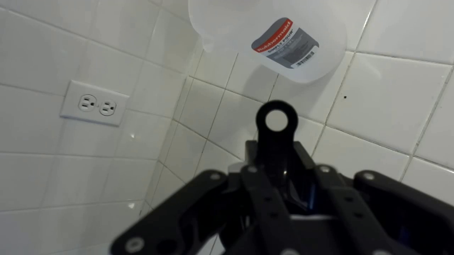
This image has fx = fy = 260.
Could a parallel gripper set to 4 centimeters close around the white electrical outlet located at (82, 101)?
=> no
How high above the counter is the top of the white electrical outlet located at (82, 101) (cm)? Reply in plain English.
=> Its top is 23.1 centimeters up.
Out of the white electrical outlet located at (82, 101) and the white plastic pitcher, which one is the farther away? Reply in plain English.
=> Probably the white electrical outlet.
